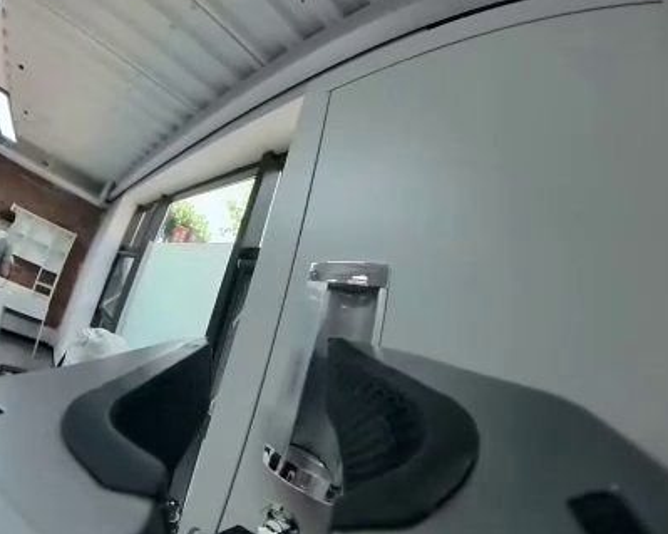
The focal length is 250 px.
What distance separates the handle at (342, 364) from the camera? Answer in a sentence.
I'd say 0.09 m.
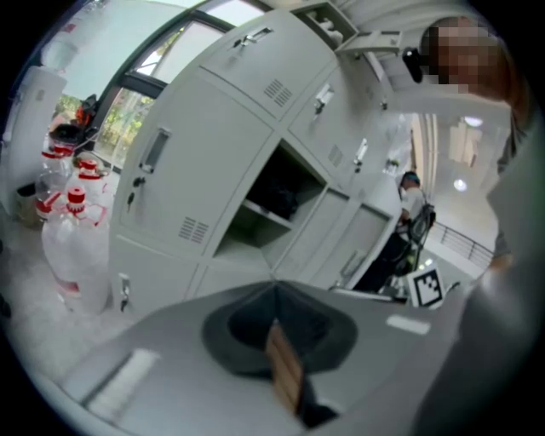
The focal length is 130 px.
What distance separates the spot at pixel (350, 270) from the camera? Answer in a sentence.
I'd say 0.36 m.
